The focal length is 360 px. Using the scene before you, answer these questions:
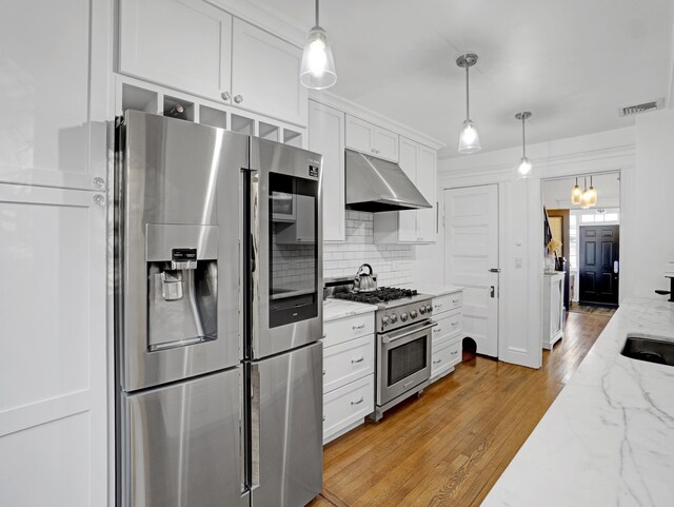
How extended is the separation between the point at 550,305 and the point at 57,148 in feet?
17.1

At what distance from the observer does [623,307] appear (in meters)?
2.37

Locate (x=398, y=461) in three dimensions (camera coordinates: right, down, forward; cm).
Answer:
(40, 135, 233)

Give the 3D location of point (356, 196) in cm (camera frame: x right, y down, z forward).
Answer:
(16, -46, 288)

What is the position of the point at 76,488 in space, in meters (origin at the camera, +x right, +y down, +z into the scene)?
(-0.95, 0.85, 1.30)

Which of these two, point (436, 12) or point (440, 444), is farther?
point (440, 444)

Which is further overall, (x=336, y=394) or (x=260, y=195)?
(x=336, y=394)

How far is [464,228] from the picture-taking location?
183 inches

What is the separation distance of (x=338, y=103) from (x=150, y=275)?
215cm

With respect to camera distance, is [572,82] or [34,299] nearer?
[34,299]

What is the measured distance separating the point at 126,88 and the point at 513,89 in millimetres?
2611

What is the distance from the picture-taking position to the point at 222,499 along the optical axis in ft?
5.03

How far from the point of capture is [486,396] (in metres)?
3.30

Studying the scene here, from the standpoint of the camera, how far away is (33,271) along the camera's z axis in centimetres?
123

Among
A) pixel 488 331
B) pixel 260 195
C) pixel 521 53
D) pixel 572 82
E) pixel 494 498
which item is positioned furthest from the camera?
pixel 488 331

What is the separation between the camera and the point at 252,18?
182cm

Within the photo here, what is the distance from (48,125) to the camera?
4.10ft

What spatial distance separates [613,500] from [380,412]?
241 cm

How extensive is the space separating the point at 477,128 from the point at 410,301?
1.95 m

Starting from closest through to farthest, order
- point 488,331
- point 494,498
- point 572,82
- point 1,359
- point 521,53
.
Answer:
point 494,498, point 1,359, point 521,53, point 572,82, point 488,331

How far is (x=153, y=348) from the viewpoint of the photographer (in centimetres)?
136

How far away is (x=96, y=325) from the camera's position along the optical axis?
4.40 feet

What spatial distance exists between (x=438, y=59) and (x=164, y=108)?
169 centimetres
